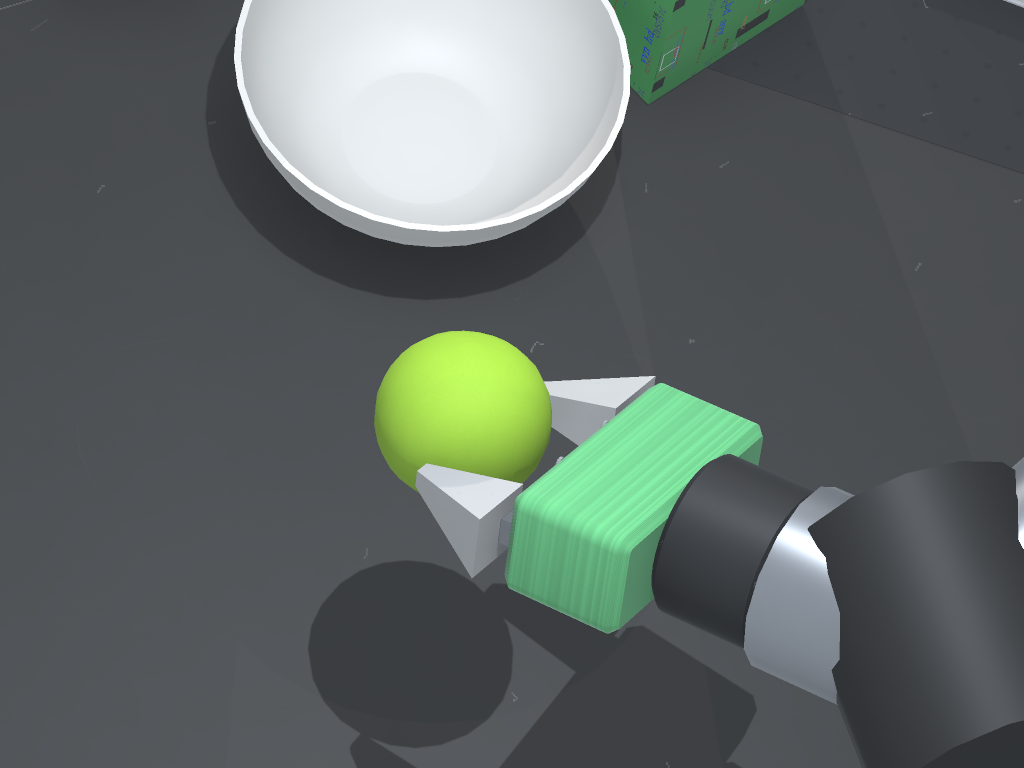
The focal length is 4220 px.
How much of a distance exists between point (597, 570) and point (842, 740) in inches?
9.95

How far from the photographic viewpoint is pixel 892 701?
1542mm

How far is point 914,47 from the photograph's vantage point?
198.8cm

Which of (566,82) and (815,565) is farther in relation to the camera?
(566,82)

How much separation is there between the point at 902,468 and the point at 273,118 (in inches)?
12.68

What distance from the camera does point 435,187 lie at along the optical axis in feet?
6.275

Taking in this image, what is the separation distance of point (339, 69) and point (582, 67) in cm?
11.2

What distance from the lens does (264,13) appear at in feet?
6.213

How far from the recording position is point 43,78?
6.304 ft

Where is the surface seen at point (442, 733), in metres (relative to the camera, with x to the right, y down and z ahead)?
(-0.029, 0.148, 1.782)

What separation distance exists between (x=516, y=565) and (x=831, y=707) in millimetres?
250

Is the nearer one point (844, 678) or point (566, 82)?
point (844, 678)

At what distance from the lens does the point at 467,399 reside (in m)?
1.636

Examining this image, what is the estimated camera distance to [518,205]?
1.898 m

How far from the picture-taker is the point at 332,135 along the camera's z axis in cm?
191.9

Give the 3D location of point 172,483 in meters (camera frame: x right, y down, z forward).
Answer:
(-0.147, 0.043, 1.826)

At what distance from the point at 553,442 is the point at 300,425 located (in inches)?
4.40

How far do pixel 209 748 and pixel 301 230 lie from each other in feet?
0.852

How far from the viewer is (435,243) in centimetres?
184.6

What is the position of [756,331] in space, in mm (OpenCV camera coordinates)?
(110, -24, 1900)
